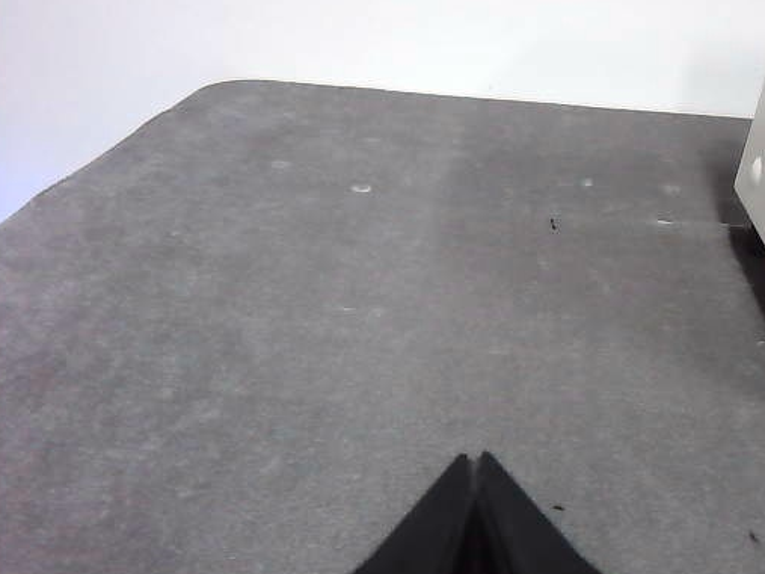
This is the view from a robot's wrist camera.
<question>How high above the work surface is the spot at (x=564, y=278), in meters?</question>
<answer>0.000</answer>
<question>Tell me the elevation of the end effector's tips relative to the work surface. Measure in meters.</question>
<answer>0.120</answer>
